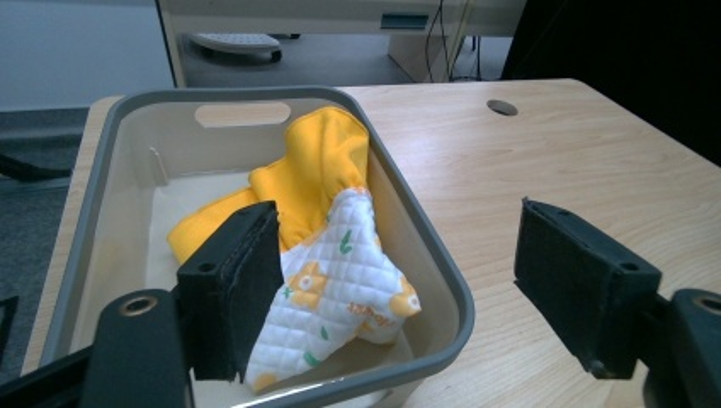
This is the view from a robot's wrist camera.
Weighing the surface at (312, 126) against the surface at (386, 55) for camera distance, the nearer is the surface at (312, 126).
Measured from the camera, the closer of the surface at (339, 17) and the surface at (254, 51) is the surface at (339, 17).
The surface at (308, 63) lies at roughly 6.1 ft from the camera.
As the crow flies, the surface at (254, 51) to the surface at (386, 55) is 2.4 ft.
